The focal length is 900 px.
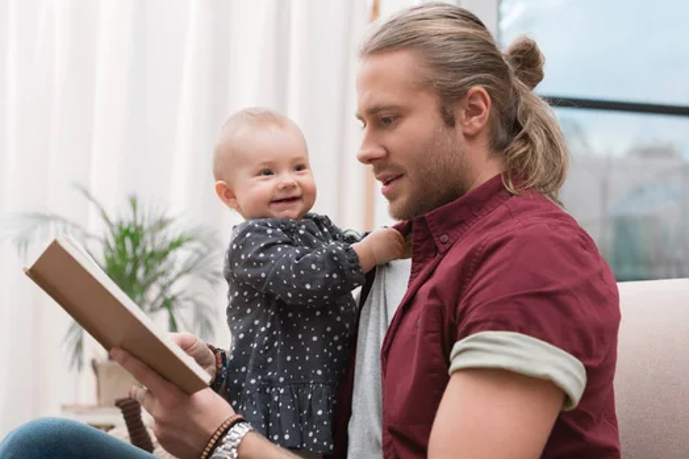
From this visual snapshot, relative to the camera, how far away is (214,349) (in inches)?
61.5

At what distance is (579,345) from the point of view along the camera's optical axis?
3.33 ft

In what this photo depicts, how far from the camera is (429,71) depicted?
51.8 inches

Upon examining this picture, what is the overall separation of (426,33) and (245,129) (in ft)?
1.37

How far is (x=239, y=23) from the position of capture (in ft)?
11.1

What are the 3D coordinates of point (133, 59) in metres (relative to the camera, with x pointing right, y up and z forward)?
(-0.76, 0.61, 3.22)

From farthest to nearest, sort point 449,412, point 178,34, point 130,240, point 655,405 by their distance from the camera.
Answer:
point 178,34 > point 130,240 > point 655,405 > point 449,412

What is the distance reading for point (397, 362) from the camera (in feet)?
3.95

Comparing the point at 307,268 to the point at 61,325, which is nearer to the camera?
the point at 307,268

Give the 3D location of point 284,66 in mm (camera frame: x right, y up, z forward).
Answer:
(-229, 624, 3424)

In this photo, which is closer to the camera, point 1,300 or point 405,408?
point 405,408

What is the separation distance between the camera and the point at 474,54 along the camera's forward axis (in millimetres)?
1339

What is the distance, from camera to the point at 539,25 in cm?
410

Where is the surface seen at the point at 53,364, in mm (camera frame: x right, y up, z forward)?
(-1007, -468, 3106)

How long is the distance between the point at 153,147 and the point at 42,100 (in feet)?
1.36

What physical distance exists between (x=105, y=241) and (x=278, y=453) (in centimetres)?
182

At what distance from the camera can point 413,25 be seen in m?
1.35

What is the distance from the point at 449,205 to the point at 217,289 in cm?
211

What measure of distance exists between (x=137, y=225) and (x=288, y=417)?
1.58 meters

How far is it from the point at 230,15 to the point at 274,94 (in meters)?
0.34

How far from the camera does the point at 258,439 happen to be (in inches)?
45.6

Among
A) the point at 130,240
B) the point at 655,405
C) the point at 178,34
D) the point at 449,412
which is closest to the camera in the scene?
the point at 449,412

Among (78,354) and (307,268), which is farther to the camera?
(78,354)
